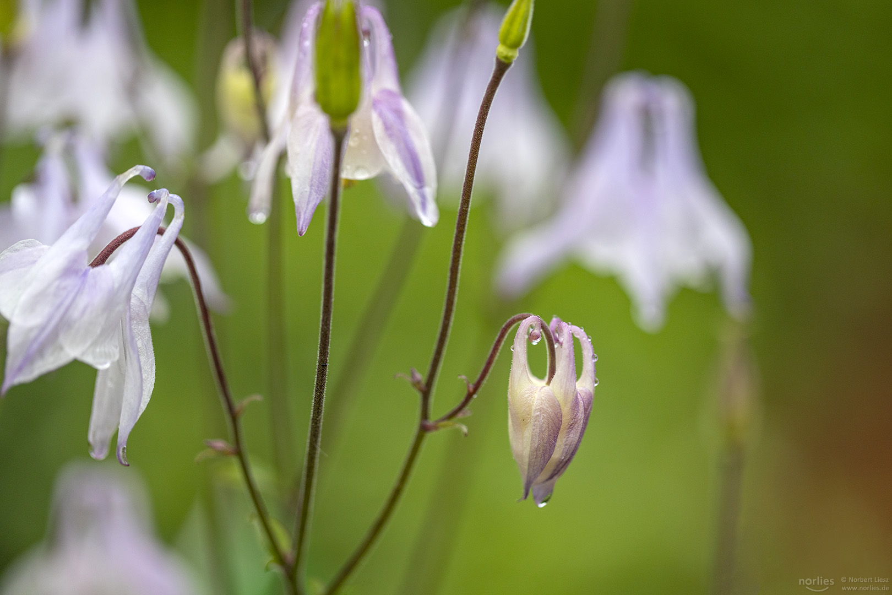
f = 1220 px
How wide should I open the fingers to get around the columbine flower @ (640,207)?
roughly 44 mm
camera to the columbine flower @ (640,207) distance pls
roughly 216 mm
